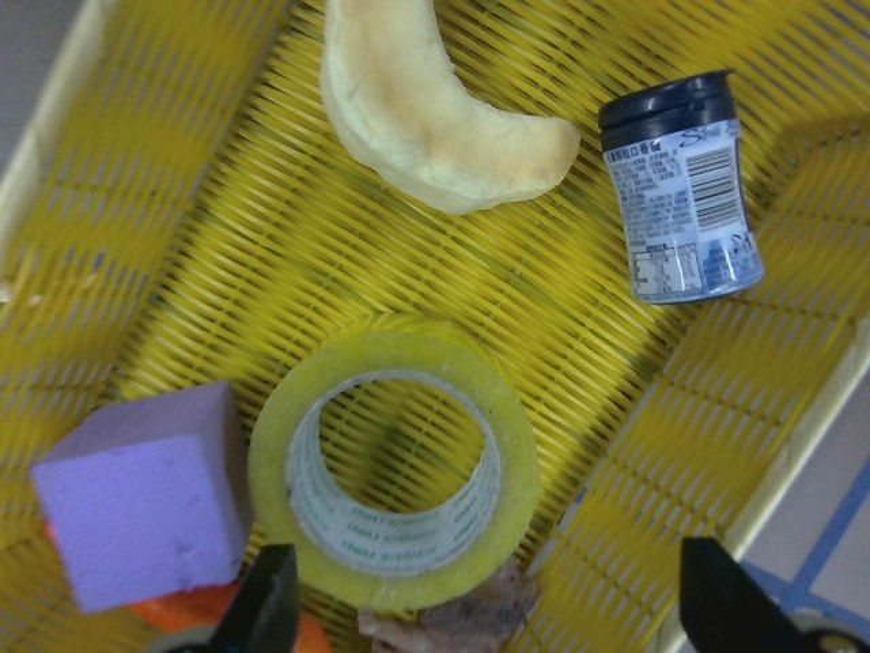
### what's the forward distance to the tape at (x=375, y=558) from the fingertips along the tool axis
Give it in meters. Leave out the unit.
0.086

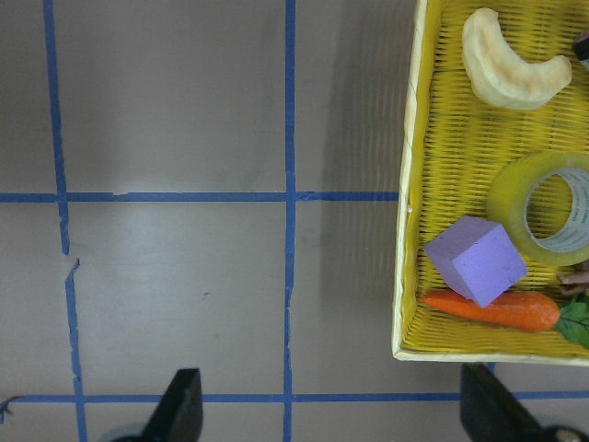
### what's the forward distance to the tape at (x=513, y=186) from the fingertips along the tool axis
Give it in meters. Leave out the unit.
0.265

